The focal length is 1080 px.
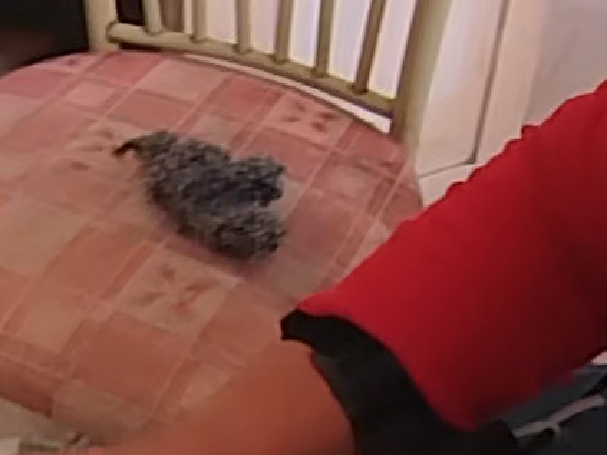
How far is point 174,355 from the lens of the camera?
0.616 metres

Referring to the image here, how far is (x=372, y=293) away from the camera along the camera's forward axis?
17.48 inches

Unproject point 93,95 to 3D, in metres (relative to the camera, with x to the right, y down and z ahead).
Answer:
(-0.165, -0.104, 0.841)

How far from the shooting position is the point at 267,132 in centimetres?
79.5

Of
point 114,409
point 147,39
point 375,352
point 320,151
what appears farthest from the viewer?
point 147,39

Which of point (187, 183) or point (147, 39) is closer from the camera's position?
point (187, 183)

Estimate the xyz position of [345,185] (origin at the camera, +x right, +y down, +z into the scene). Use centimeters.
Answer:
(2.9, -2.9, 76.8)

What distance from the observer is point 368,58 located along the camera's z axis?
84.0cm

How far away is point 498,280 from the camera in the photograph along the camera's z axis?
434mm

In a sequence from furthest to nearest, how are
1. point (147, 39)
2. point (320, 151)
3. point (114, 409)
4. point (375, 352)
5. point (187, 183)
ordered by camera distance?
point (147, 39) → point (320, 151) → point (187, 183) → point (114, 409) → point (375, 352)

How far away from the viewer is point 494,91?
55.78 inches

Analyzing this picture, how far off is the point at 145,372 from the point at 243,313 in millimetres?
73

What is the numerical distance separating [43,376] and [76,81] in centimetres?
31.4

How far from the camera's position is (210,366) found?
0.617 meters

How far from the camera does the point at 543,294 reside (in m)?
0.432

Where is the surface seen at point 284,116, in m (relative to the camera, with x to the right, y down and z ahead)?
(-0.014, -0.085, 0.828)

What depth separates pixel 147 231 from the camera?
0.691 metres

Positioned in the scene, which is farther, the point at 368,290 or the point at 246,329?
the point at 246,329

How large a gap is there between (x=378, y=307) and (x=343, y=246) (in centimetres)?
28.5

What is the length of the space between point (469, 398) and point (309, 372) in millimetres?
69

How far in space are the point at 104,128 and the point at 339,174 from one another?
0.176 meters

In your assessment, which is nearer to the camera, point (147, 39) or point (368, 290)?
point (368, 290)

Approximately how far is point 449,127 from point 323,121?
59.6cm
